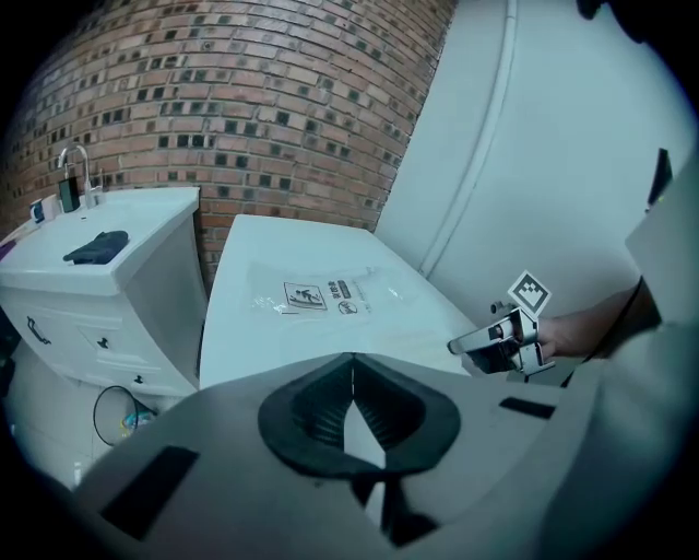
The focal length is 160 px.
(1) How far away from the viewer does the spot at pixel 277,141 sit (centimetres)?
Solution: Depth: 47.2 centimetres.
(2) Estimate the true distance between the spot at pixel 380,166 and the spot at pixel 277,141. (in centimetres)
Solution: Approximately 46.1 centimetres.
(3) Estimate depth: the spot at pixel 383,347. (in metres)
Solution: Its depth is about 0.258 metres.
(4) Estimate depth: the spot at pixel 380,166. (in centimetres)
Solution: I'd estimate 69.2 centimetres.
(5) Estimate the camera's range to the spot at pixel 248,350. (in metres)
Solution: Approximately 0.182 metres.
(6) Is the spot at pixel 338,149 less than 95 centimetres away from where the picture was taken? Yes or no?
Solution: yes
